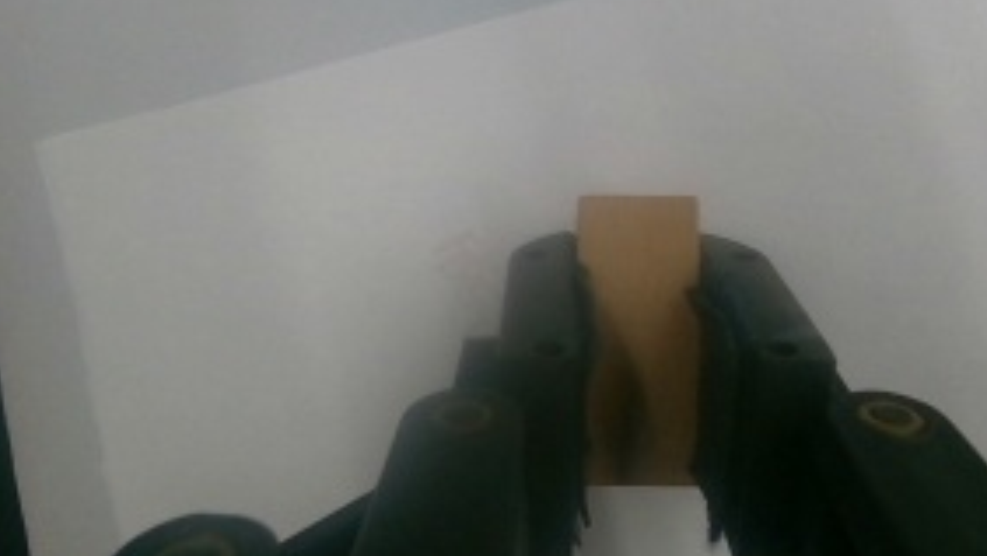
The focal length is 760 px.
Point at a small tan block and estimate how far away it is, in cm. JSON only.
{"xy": [635, 333], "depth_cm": 9.4}
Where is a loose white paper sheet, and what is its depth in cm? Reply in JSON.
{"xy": [264, 264], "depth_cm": 11.2}
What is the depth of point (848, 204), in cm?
11.8
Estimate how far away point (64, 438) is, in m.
0.107
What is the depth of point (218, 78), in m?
0.116
